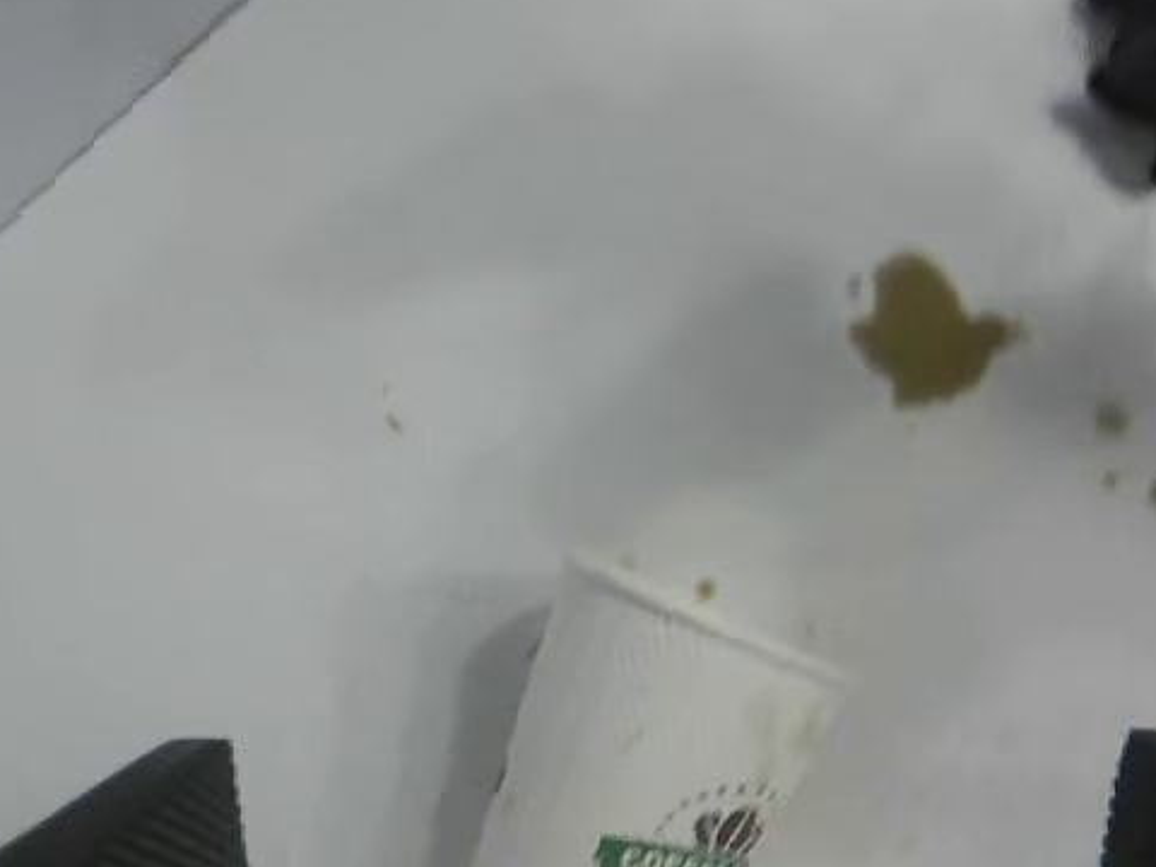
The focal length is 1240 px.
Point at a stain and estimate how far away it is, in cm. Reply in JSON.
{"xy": [921, 338], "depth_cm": 37.4}
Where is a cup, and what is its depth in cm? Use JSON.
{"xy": [668, 730], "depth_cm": 28.4}
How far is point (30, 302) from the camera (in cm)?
42.5
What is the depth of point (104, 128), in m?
0.426
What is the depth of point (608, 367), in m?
0.377
